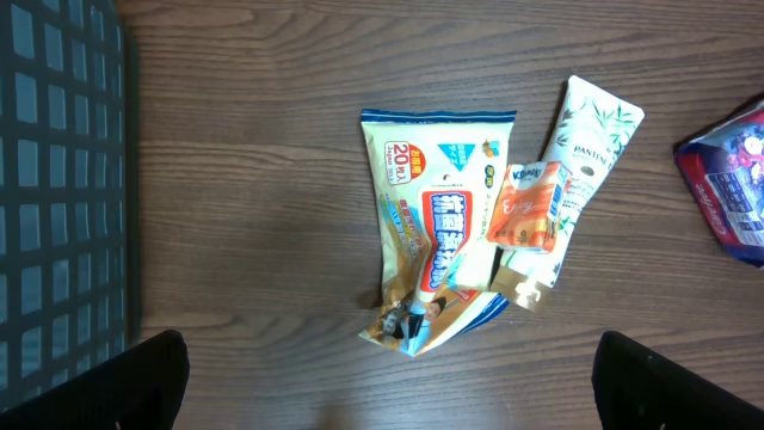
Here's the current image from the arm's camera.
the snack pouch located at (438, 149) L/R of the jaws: right
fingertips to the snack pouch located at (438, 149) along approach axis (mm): 249
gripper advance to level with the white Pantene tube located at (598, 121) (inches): 10.8
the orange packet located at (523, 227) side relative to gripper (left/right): right
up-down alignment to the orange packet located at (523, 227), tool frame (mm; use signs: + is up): -81
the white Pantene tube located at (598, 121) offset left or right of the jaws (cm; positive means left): -19.1
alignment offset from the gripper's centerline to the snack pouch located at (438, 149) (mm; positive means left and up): -47, -22
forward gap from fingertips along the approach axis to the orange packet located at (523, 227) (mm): 221
